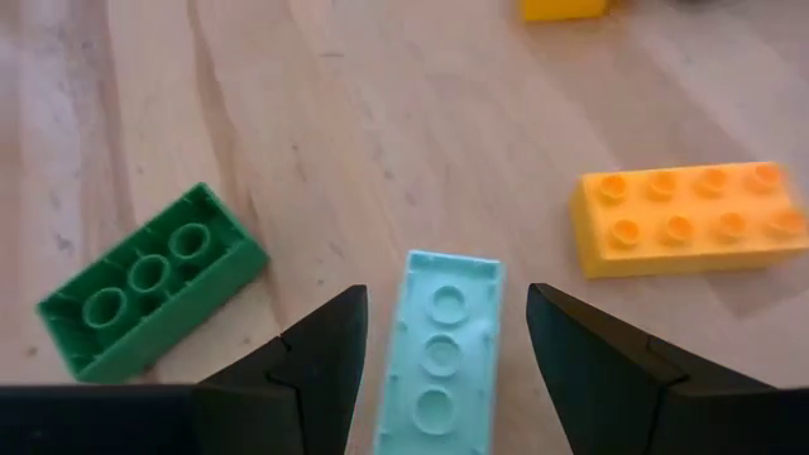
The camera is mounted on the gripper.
the green brick at (130, 305) real width: 0.038 meters
Euclidean distance the green brick at (130, 305) to the teal brick at (434, 418): 0.101 meters
the green brick at (130, 305) camera distance: 0.128 meters
